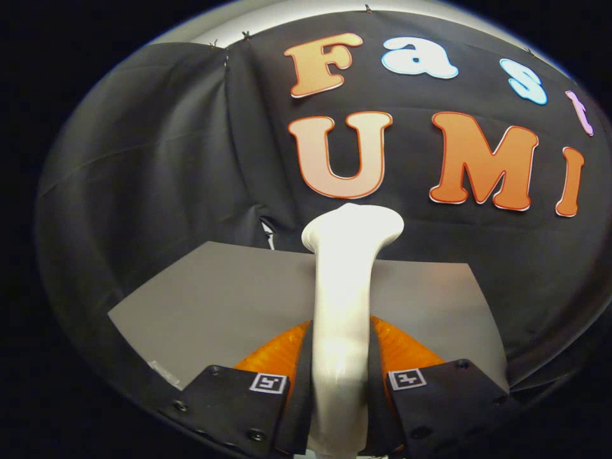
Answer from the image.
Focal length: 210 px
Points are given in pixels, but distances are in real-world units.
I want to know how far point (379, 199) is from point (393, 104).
0.368 metres.
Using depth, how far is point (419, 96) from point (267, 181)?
0.669 metres.
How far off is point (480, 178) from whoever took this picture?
0.419 metres.
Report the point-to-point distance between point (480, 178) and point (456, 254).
0.314 metres.
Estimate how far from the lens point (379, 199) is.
0.633 metres.
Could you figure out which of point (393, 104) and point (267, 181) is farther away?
Point (267, 181).
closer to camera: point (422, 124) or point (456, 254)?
Point (422, 124).
